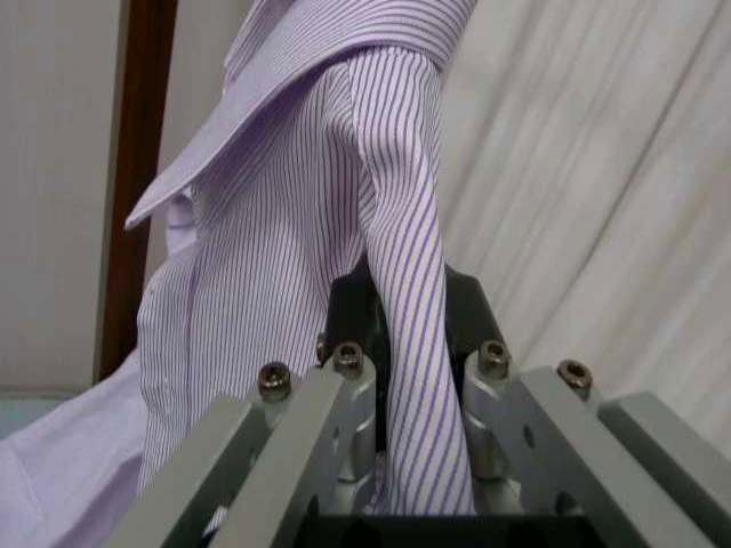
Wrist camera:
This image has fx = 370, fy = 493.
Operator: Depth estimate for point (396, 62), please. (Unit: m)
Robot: 0.118 metres
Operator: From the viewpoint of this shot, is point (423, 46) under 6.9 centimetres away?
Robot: no
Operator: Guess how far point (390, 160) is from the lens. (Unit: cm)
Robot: 11.2 centimetres
